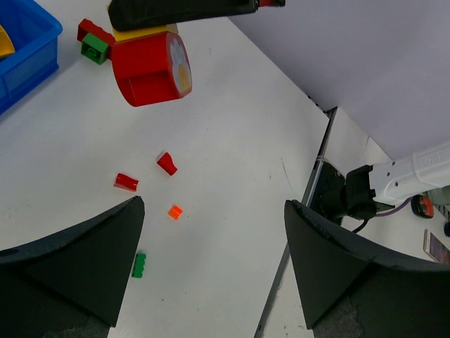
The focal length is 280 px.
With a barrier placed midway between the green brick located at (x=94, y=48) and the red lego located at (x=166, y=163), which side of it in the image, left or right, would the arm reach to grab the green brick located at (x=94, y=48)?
left
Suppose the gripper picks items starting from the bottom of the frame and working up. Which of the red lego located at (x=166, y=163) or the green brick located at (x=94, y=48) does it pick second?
the green brick
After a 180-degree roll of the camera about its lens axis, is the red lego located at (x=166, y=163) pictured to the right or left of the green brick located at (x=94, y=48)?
left
